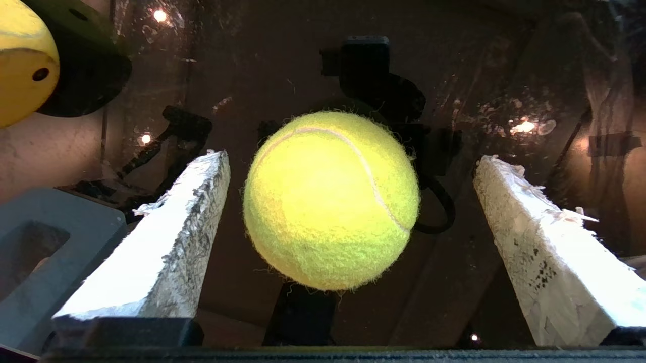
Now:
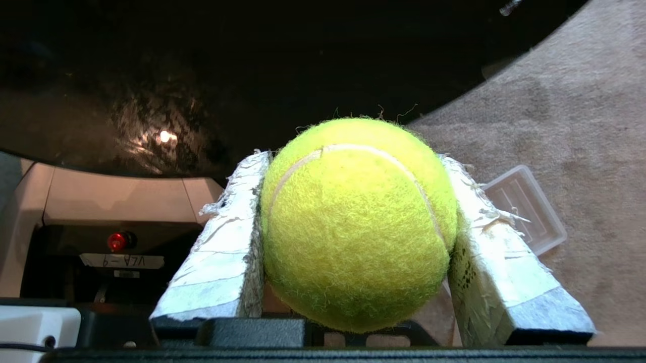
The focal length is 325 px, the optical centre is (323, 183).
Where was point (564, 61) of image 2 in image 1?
hidden
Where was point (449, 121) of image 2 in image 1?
hidden
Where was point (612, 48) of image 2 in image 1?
out of view
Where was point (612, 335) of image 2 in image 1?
out of view
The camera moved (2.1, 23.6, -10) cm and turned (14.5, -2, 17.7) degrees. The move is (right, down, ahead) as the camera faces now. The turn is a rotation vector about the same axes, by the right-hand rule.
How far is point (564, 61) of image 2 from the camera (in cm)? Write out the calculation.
Match in image 1: hidden, so can't triangulate
Depth by eye ≈ 64.6 cm
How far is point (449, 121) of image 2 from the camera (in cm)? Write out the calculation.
Match in image 1: hidden, so can't triangulate
Depth by eye ≈ 67.2 cm
